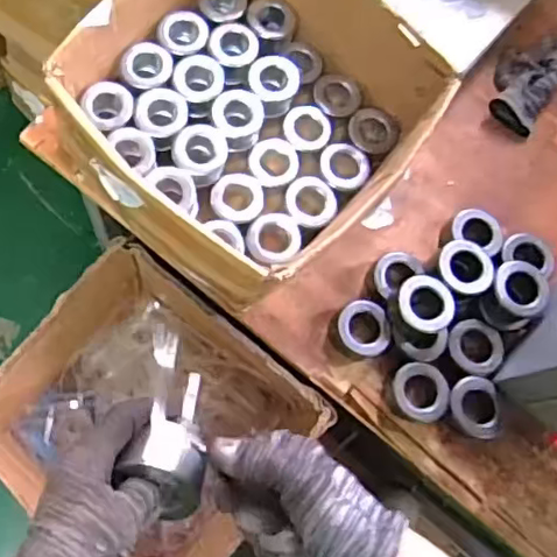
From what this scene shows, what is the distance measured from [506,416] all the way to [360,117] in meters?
0.379

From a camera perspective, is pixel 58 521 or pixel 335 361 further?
pixel 335 361

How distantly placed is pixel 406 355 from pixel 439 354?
0.036 metres

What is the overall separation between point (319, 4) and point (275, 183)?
22.2 cm

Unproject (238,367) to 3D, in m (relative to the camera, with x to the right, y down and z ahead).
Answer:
(-0.061, 0.125, 0.976)

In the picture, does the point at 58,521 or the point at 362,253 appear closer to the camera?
the point at 58,521

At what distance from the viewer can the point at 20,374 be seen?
2.511 feet

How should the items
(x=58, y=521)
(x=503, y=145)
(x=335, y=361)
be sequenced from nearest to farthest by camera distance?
1. (x=58, y=521)
2. (x=335, y=361)
3. (x=503, y=145)

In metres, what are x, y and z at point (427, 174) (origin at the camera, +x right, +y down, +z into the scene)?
(0.185, -0.135, 0.861)

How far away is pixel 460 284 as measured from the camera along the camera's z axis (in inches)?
30.31

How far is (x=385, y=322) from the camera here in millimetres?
770

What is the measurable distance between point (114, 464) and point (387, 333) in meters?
0.408

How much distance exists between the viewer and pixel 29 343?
2.460 ft

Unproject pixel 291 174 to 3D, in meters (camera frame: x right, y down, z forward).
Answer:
(0.015, -0.124, 0.782)

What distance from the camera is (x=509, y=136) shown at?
876mm

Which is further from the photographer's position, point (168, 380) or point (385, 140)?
point (168, 380)

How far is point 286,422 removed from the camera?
92.3cm

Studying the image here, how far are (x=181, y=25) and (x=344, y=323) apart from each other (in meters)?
0.398

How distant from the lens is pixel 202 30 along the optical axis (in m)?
0.759

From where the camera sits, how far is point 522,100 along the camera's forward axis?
2.848ft

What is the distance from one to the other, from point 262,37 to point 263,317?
0.340 m

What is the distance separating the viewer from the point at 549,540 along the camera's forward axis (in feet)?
2.590

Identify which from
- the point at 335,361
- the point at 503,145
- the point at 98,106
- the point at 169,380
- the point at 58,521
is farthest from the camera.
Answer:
the point at 169,380
